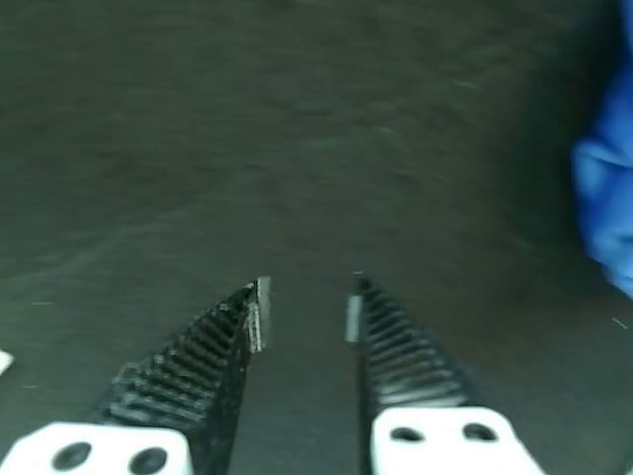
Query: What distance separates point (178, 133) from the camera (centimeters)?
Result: 18.8
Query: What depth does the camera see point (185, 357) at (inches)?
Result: 3.9
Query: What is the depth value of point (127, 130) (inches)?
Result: 7.3
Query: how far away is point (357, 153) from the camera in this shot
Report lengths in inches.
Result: 7.9
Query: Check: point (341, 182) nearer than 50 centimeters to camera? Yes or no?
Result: yes
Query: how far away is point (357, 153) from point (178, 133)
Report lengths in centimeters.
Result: 7.7
